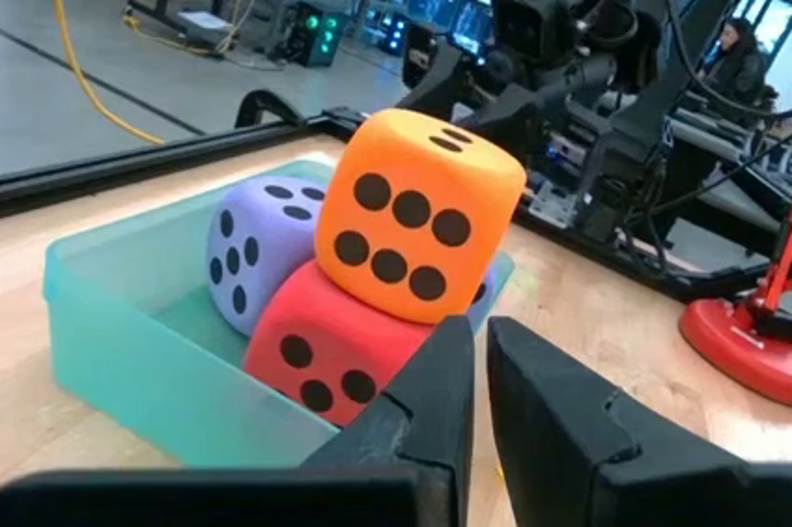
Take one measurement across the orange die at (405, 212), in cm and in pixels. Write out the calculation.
Real span ~ 7.5 cm
Edge pixels: (331, 179), (493, 251)
Span in the image = sqrt((493 - 331)**2 + (251 - 179)**2) = 177 px
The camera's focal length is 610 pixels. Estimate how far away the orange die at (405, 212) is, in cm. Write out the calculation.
Depth = focal length * real span / span in the image = 610 * 7.5 / 177 = 25.8 cm
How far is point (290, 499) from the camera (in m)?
0.04
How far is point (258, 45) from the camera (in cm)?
452.2
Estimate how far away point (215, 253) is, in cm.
34.1
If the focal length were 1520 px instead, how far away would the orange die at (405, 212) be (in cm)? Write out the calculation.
Depth = focal length * real span / span in the image = 1520 * 7.5 / 177 = 64.4 cm
